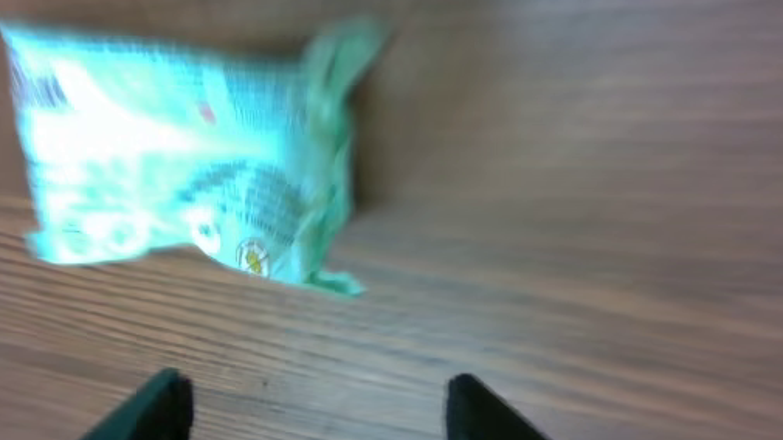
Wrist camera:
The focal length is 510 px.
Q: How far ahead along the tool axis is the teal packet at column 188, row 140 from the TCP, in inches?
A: 2.6
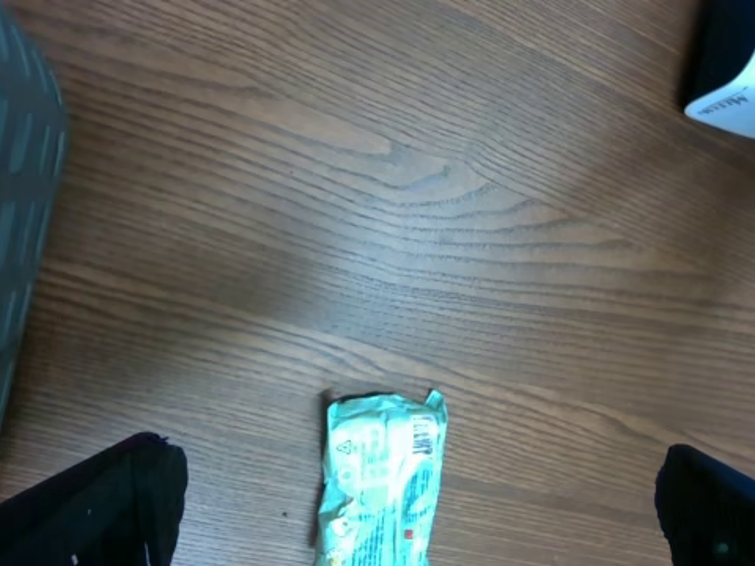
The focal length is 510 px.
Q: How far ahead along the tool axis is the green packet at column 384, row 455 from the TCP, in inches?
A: 6.2
